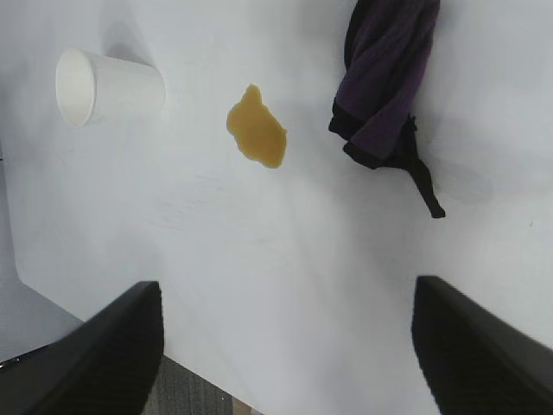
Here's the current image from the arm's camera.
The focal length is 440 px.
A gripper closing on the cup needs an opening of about 0.057 meters.
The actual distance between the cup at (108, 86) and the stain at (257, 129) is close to 0.138 meters.
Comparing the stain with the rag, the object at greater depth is the stain.
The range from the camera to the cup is 0.389 meters.
